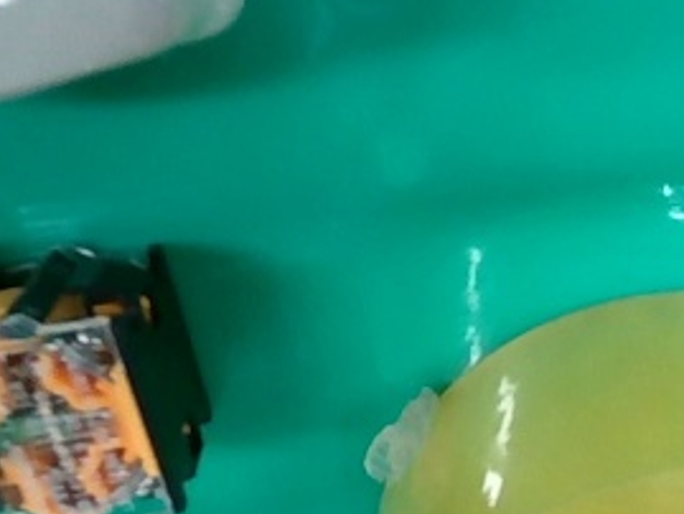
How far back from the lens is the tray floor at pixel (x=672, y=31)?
approx. 14 centimeters
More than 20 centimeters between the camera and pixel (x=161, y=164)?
no
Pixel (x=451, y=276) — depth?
approx. 16 centimeters
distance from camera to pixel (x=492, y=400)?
approx. 15 centimeters
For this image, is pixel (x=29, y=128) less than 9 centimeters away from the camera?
no
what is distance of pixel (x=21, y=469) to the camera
approx. 14 centimeters
